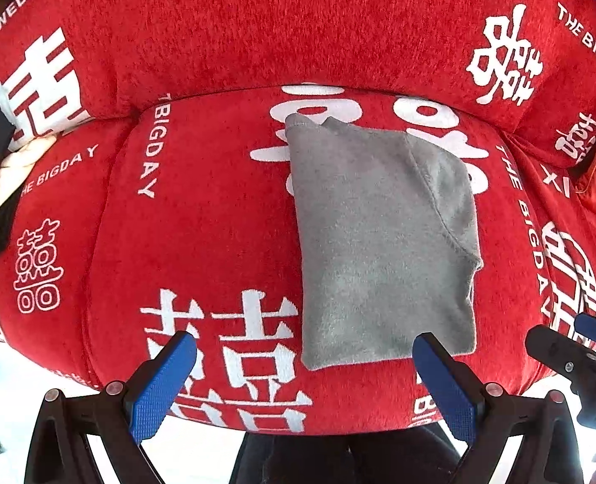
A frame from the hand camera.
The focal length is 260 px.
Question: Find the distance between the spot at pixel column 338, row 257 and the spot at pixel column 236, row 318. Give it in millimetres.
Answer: 136 millimetres

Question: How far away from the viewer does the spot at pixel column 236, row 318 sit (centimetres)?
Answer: 28.3 centimetres

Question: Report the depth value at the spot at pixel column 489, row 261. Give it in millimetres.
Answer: 299 millimetres

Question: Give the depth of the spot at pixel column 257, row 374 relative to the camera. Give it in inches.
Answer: 10.7 inches

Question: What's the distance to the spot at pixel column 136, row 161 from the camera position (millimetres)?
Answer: 357 millimetres

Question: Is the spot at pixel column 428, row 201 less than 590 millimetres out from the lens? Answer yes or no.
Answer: Yes

